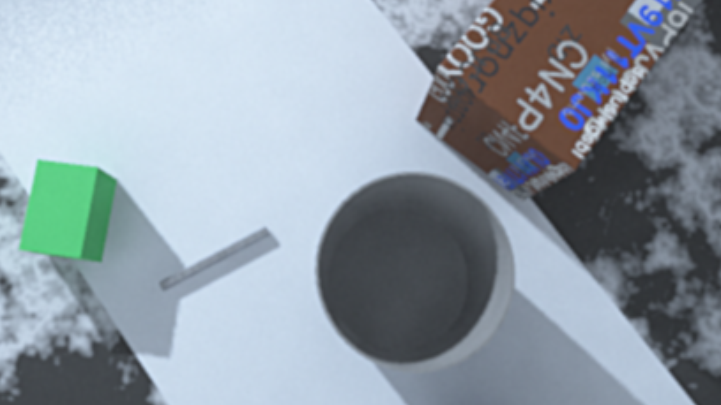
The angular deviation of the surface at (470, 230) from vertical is 4 degrees.
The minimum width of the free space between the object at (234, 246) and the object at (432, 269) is 35 mm.
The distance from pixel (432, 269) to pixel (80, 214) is 188 mm.
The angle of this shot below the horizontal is 81 degrees.
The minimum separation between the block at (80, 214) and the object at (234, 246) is 35 mm.
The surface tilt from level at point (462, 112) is 90 degrees.
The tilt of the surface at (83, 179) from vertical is 89 degrees.
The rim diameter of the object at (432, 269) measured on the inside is 85 mm.
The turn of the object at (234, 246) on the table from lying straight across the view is 29 degrees.
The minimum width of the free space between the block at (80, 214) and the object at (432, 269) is 121 mm.
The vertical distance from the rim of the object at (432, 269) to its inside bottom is 77 mm.
